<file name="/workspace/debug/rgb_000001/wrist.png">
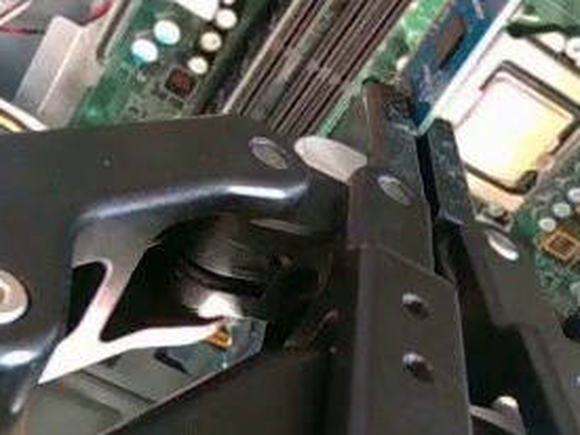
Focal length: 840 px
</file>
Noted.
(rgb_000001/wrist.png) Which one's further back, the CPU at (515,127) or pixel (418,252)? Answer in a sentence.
The CPU at (515,127) lies farther out.
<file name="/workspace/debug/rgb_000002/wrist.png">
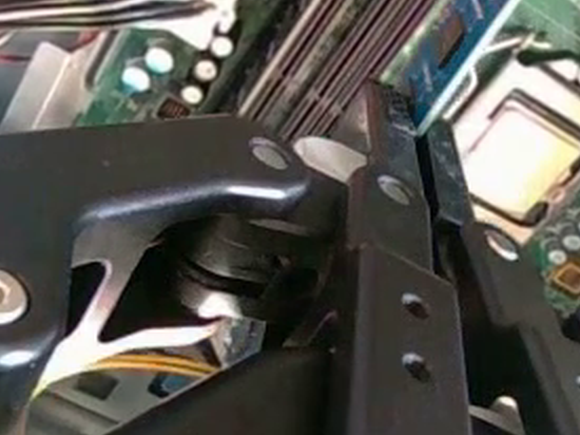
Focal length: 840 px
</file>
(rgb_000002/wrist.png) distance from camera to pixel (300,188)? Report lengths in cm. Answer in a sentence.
I'd estimate 11.8 centimetres.
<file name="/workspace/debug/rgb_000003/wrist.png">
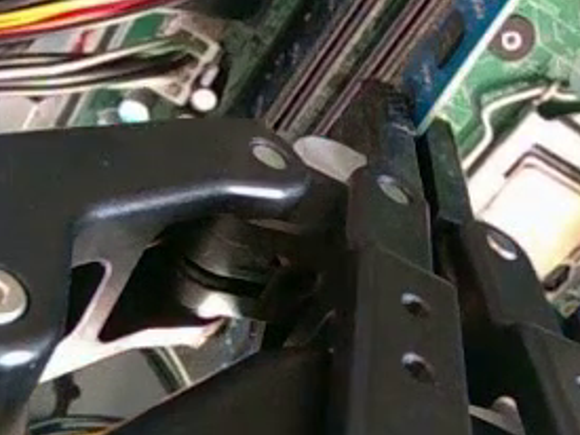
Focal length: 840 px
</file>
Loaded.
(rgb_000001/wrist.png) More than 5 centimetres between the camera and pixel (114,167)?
yep
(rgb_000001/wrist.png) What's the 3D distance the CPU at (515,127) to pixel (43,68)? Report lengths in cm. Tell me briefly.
Looks like 15.5 centimetres.
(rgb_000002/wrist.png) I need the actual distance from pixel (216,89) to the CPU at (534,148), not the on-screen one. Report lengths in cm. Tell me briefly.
roughly 9.7 centimetres
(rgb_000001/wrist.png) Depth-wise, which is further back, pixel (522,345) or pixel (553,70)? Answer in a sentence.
Pixel (553,70) is further away.
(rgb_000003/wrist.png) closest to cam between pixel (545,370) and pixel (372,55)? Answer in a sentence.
Pixel (545,370) is closer to the camera.
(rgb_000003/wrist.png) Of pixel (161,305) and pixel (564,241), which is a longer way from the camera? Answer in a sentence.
It's pixel (564,241).
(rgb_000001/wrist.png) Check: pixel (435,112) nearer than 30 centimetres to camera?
yep
